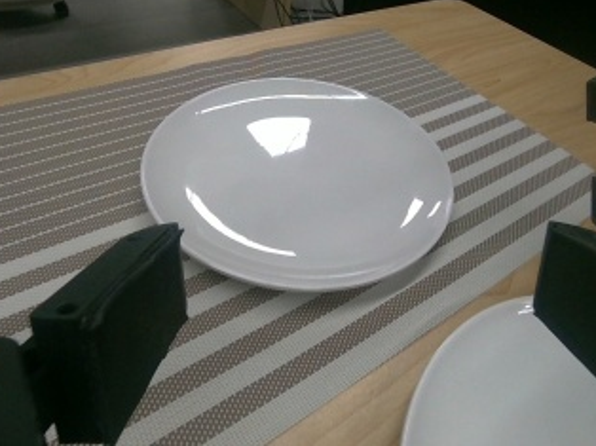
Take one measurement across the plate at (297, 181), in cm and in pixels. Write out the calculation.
True span ≈ 19.4 cm
Opposite edges: (141, 185), (452, 185)
Apparent span = 452 - 141 = 311 px
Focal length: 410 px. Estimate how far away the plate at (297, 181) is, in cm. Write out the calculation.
Depth = focal length × true span / apparent span = 410 × 19.4 / 311 = 25.6 cm
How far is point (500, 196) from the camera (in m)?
0.298
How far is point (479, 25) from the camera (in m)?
0.508
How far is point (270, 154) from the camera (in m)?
0.293
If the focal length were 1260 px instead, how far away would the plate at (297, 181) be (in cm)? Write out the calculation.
Depth = focal length × true span / apparent span = 1260 × 19.4 / 311 = 78.6 cm
